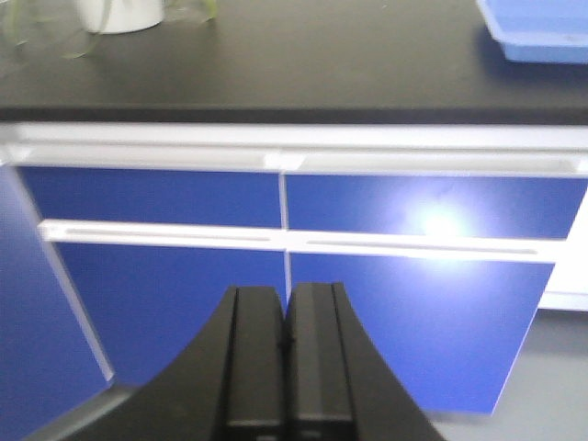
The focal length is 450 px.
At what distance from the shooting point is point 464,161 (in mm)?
564

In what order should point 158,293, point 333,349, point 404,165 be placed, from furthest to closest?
point 158,293, point 404,165, point 333,349

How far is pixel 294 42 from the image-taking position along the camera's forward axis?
27.16 inches

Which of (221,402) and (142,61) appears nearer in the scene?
(221,402)

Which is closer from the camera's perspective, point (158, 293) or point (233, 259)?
point (233, 259)

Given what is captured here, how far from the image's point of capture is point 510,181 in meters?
0.573

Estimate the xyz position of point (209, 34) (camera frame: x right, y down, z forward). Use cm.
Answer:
(-12.4, -27.3, 75.2)

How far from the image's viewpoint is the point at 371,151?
22.23 inches

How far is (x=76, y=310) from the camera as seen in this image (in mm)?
823

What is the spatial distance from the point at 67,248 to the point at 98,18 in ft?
1.246

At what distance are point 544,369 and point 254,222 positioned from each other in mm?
981

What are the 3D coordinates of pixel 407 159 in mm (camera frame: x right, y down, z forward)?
(155, -51, 569)

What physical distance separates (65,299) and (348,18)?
26.96 inches

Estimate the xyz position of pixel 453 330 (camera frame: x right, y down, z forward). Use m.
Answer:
(0.286, 0.220, 0.771)

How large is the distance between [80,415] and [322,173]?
904 millimetres

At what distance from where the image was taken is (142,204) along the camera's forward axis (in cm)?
65.4

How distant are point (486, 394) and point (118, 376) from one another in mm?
757

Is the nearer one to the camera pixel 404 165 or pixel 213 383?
pixel 213 383

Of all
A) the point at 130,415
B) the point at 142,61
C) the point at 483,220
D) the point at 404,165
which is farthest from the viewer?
the point at 142,61

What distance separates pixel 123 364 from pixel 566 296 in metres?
1.148

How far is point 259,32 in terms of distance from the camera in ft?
2.419

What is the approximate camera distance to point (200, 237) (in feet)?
2.247

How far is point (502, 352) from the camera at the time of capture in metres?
0.806
